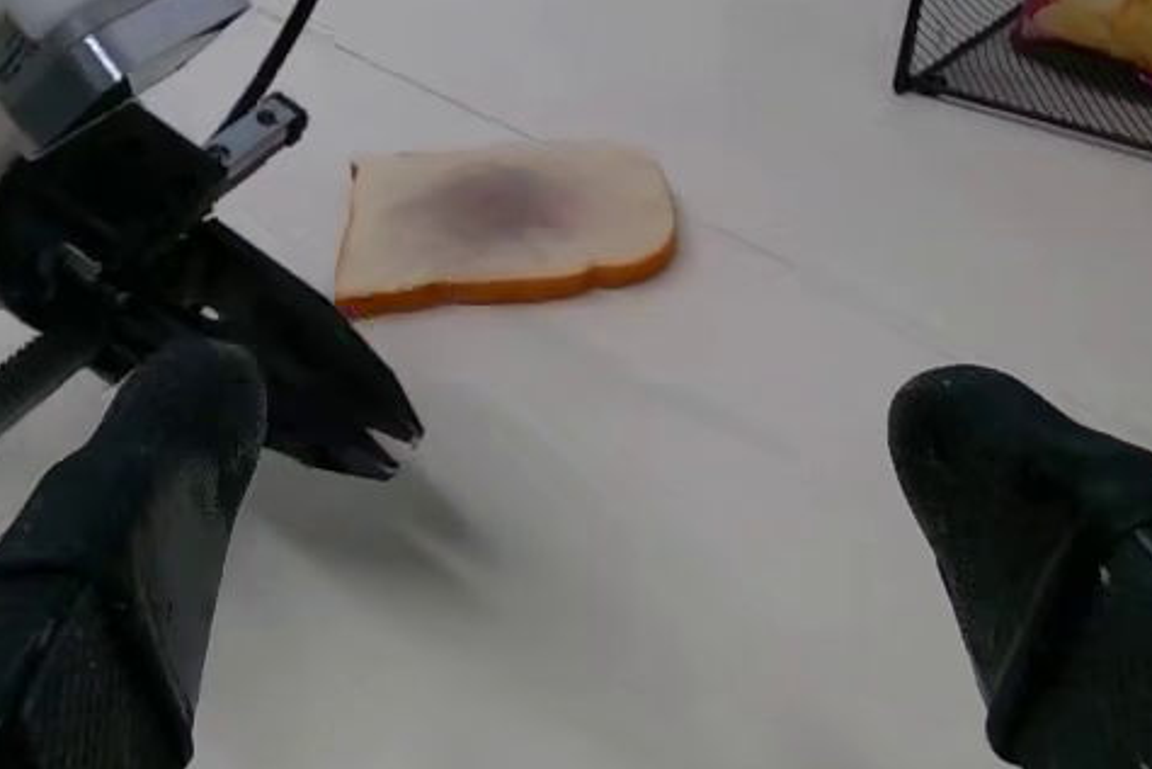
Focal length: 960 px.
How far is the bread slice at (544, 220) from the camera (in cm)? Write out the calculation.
True size ≈ 13.9 cm
Edges: (344, 238), (673, 209)
Size in pixels = √((673 - 344)² + (238 - 209)²) = 330 px
Distance from the camera = focal length · true size / size in pixels = 960 · 13.9 / 330 = 40.4 cm
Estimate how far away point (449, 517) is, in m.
0.287
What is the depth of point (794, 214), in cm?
39.8
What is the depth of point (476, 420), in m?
0.322
